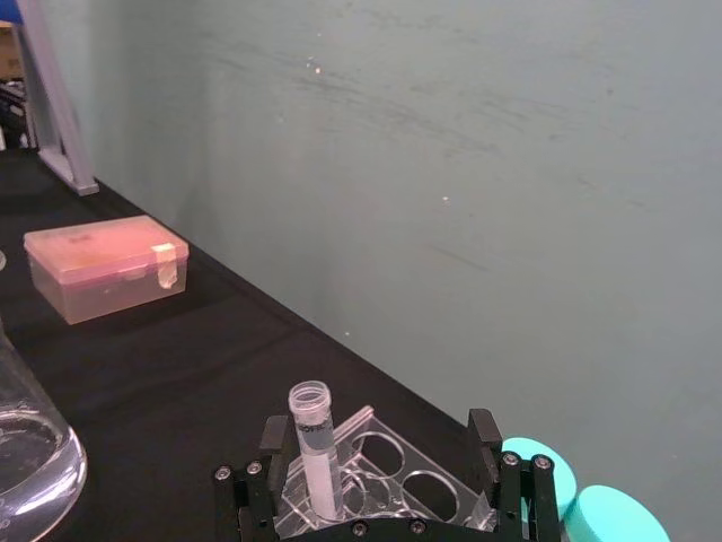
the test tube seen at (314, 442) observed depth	19.9 cm.
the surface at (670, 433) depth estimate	59.0 cm.
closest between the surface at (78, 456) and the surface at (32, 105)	The surface at (78, 456).
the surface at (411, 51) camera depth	67.6 cm.
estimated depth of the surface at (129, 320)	40.1 cm.
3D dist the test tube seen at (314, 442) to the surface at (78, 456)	15.5 cm.
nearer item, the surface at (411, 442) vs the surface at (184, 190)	The surface at (411, 442).
